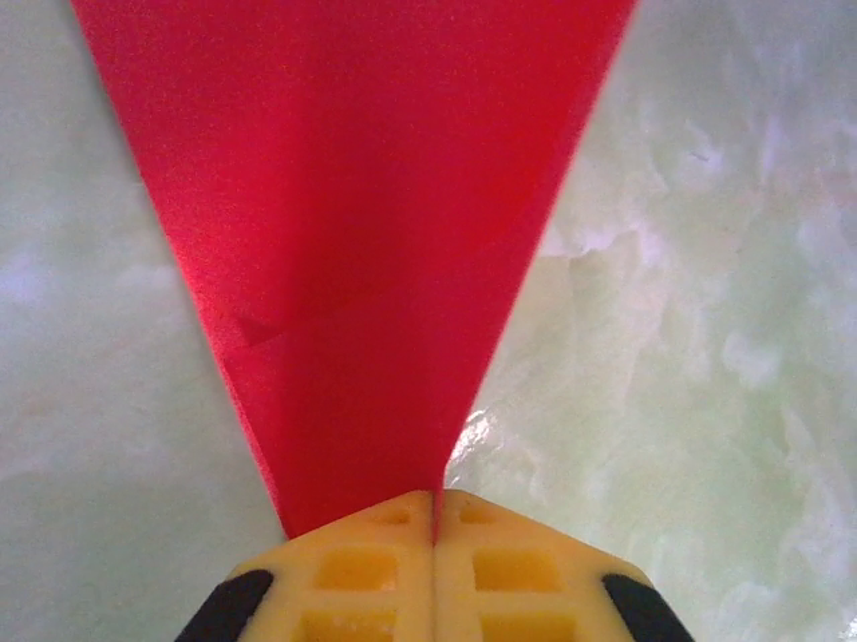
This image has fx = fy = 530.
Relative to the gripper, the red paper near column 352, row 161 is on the left.
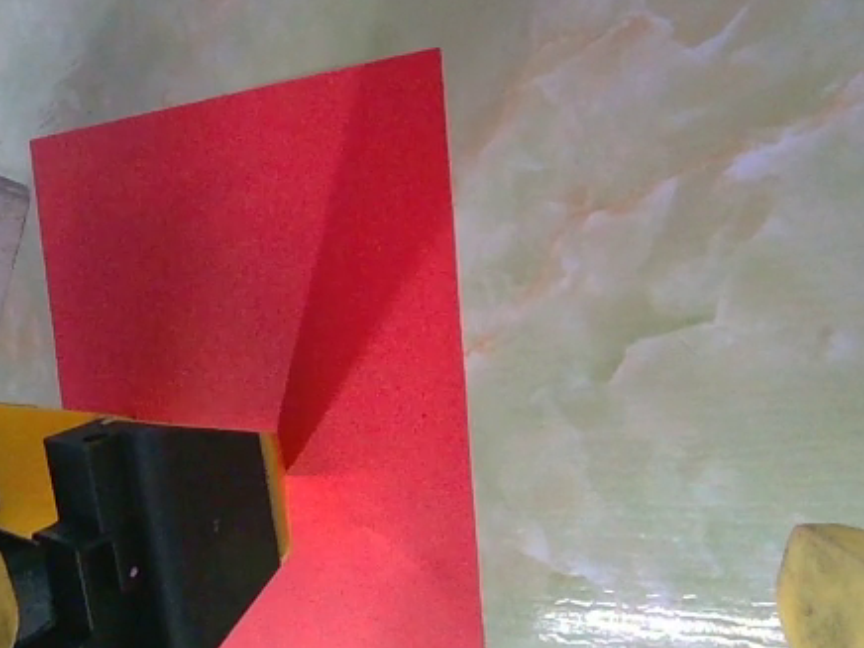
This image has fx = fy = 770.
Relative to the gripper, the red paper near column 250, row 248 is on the left.
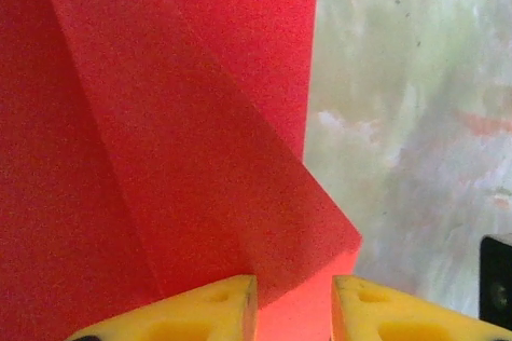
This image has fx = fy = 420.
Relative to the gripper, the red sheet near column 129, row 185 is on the left.
